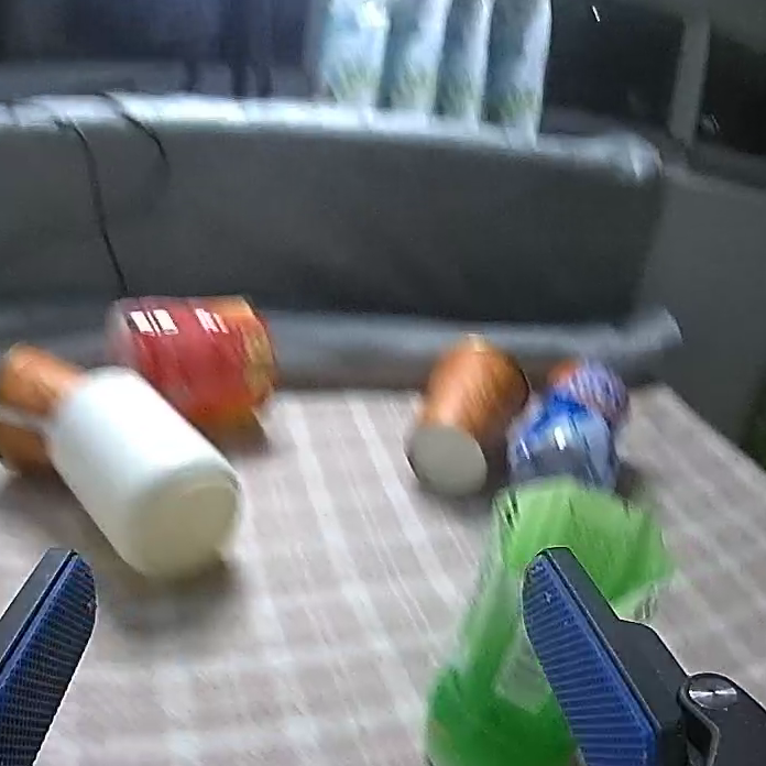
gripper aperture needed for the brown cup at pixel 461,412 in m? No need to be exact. 0.06
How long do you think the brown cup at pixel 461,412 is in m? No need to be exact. 0.10
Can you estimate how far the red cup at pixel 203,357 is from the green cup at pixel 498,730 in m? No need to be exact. 0.28
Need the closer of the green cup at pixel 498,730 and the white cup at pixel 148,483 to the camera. green cup
